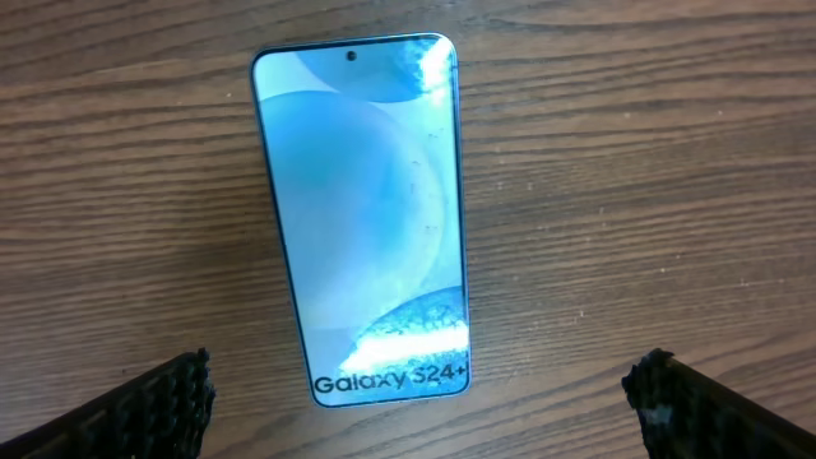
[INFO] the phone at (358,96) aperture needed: 75 millimeters
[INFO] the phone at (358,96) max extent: 156 millimeters
